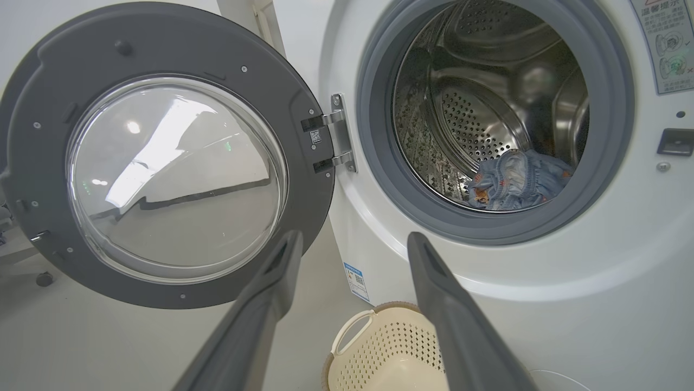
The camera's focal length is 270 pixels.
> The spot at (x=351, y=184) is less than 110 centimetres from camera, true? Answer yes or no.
yes
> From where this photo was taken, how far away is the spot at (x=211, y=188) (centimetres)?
About 37.6 centimetres from the camera.
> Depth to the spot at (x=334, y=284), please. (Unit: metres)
Depth: 0.767 metres.
